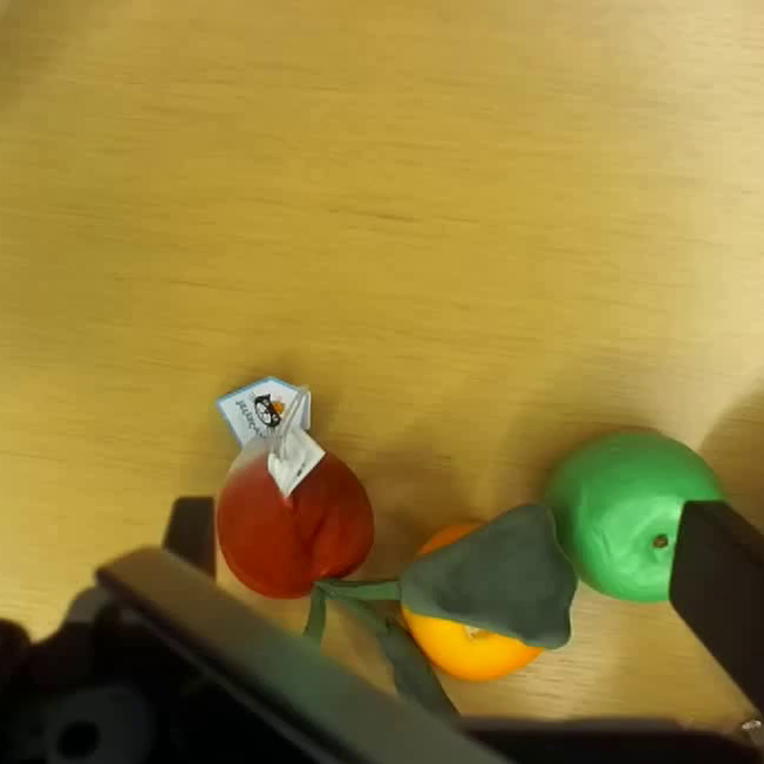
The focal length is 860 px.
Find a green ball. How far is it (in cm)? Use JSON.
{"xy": [623, 486], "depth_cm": 37.8}
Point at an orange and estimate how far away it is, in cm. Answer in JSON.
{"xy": [466, 650], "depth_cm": 41.2}
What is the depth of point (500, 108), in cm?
40.4
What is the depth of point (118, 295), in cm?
44.9
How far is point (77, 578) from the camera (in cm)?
49.2
